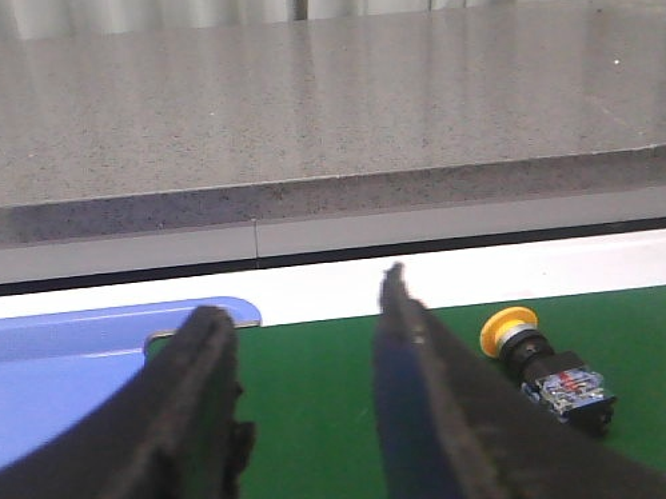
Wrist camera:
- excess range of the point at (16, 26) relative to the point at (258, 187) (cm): 50
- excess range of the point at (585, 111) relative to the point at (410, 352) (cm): 61
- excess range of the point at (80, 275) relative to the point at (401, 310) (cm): 52
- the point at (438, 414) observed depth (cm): 8
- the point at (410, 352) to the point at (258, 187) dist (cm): 51
